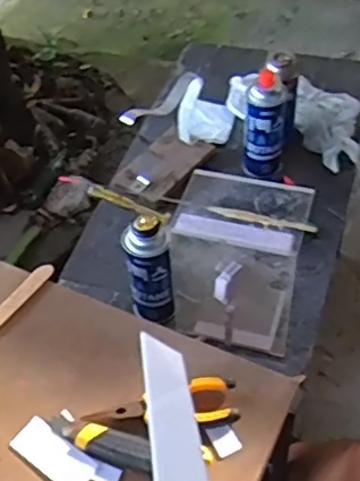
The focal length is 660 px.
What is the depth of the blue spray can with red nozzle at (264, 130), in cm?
110.7
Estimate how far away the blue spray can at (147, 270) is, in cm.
91.6
